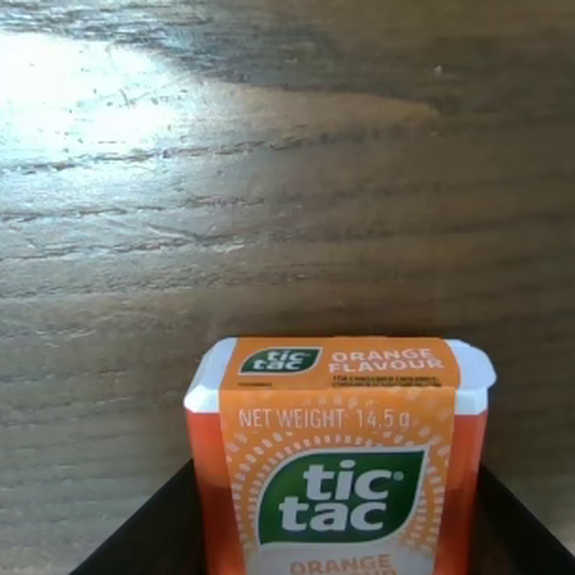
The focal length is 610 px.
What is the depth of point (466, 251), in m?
0.088
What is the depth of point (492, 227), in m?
0.087
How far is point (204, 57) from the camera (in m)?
0.075
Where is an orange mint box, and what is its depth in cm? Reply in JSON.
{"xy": [334, 421], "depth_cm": 7.2}
